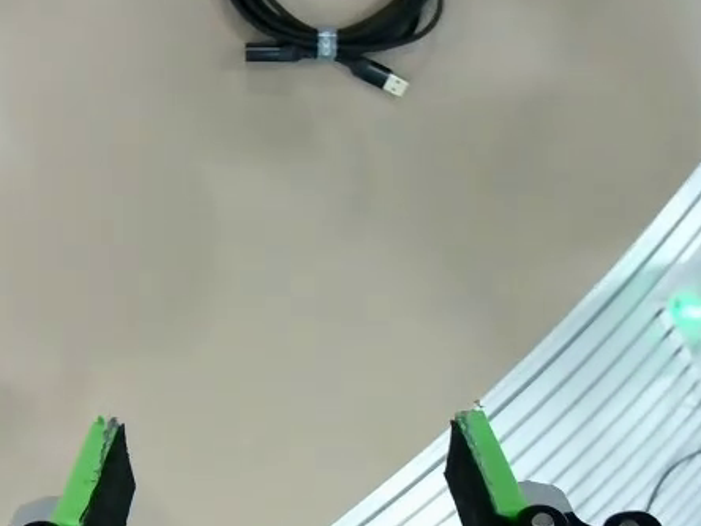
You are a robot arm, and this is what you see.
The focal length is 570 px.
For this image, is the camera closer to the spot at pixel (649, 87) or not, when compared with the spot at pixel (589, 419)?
Yes
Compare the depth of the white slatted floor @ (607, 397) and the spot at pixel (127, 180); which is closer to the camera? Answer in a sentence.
Pretty sure it's the spot at pixel (127, 180).
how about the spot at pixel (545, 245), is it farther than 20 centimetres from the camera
Yes
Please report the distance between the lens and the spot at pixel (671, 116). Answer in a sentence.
It's 39.6 centimetres away.
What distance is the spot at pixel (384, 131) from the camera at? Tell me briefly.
35.8 centimetres.
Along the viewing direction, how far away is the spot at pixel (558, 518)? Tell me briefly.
Looks like 9.7 centimetres.
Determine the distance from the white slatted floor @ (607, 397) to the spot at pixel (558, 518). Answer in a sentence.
I get 54.8 centimetres.
